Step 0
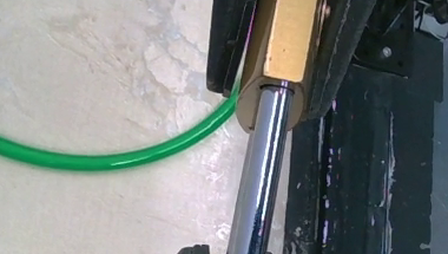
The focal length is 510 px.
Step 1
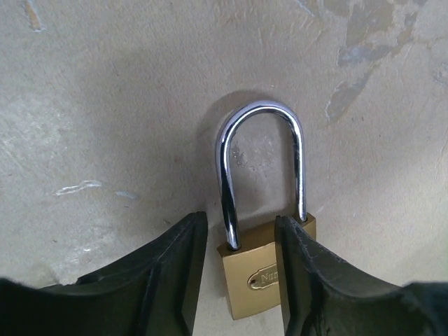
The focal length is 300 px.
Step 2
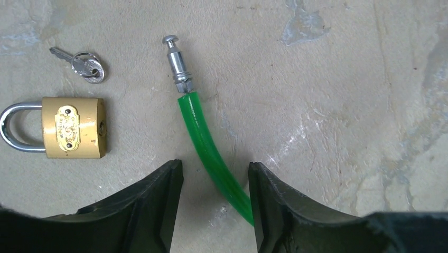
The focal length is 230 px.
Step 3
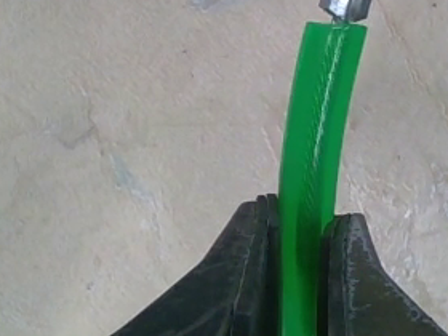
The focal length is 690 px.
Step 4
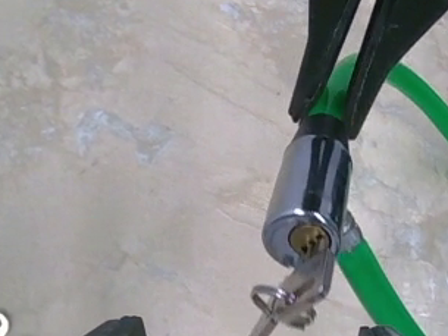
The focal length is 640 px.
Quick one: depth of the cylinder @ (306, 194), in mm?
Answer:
170 mm
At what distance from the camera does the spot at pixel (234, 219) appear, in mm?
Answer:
371 mm
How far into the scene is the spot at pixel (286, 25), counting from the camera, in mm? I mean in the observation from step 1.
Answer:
132 mm
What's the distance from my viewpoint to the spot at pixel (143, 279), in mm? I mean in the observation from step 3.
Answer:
245 mm
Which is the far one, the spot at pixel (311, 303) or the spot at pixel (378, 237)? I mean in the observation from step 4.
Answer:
the spot at pixel (378, 237)
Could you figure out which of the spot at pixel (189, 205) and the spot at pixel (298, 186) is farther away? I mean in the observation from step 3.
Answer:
the spot at pixel (189, 205)
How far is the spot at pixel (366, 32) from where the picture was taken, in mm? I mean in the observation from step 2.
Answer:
154 mm
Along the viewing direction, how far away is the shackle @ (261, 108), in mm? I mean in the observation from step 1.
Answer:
138 mm
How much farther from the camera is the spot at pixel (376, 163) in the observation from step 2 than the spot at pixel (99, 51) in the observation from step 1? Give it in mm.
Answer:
49 mm
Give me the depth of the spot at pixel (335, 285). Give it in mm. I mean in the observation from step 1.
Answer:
63 mm
